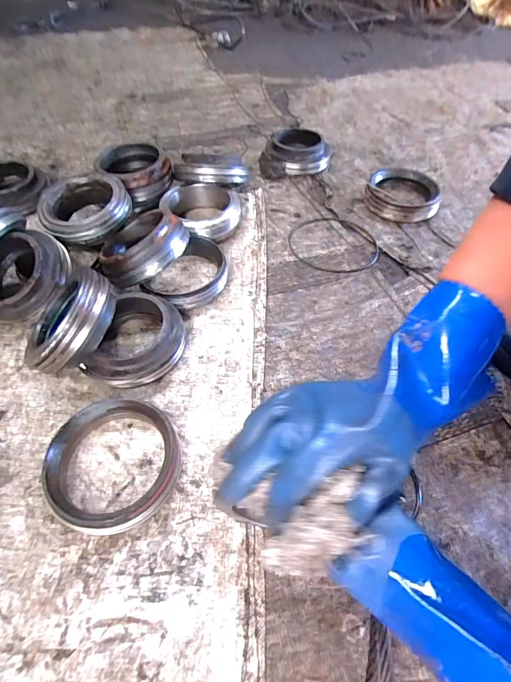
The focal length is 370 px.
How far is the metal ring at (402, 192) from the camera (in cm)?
80.2
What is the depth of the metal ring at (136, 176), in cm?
78.3
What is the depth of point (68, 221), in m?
0.64
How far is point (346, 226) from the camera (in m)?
0.71
